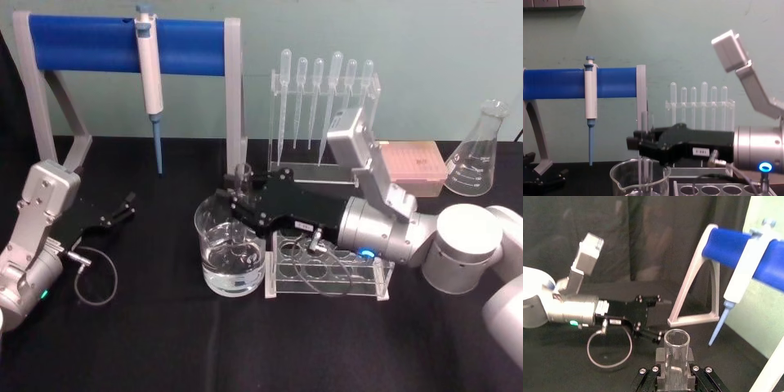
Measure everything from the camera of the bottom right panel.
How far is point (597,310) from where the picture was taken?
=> ~336 millimeters.
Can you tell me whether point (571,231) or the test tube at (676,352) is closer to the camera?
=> The test tube at (676,352).
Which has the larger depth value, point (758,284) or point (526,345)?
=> Point (758,284).
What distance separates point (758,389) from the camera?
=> ~263 millimeters.
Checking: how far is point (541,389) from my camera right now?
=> ~320 millimeters.
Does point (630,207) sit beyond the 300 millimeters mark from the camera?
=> Yes.
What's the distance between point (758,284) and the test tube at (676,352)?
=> ~763 millimeters.
